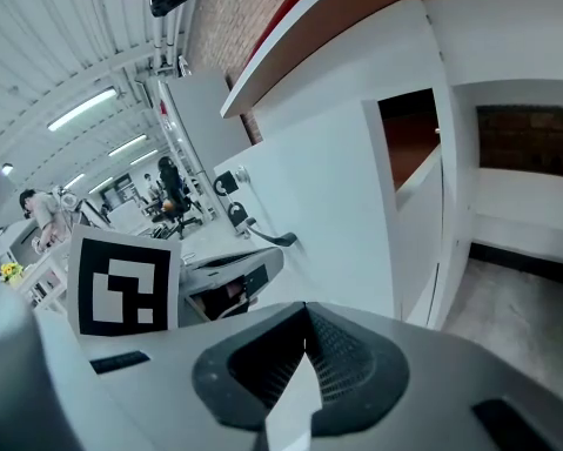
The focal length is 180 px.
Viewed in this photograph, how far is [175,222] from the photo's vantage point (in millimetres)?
2762

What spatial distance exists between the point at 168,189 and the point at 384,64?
2.806 metres

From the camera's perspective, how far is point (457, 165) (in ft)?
0.329

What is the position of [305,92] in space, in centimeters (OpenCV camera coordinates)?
(2.5, -16.7, 18.9)

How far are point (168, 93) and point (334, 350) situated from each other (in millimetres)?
1773

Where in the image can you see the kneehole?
[535, 287]

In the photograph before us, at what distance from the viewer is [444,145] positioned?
0.322 ft

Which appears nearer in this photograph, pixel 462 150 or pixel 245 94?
pixel 462 150

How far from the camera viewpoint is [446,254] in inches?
5.58

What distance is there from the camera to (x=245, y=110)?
0.320 metres

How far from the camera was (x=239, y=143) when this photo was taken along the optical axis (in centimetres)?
147.7

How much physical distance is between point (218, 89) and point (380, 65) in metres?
1.666

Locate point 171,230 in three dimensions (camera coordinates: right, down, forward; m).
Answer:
(-1.845, 0.097, 2.787)

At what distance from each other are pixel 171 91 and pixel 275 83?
150.6 centimetres

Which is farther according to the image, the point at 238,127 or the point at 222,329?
the point at 238,127

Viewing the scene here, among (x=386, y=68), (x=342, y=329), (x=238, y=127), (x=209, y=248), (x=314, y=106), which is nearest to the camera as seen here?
(x=342, y=329)

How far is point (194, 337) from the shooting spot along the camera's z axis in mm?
68

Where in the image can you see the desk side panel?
[419, 229]

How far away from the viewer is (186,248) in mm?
2013
